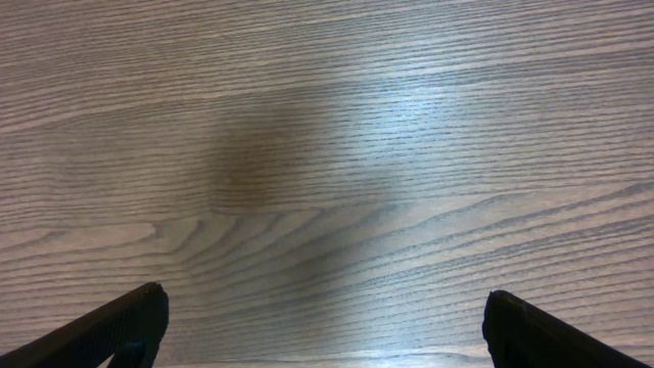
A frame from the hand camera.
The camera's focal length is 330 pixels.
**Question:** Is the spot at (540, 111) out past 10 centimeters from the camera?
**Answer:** Yep

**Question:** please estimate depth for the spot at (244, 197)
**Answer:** 25.1 centimeters, roughly.

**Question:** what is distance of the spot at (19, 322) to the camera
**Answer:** 27.3 centimeters from the camera.

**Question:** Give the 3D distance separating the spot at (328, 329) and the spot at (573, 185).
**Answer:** They're about 21.5 centimeters apart.

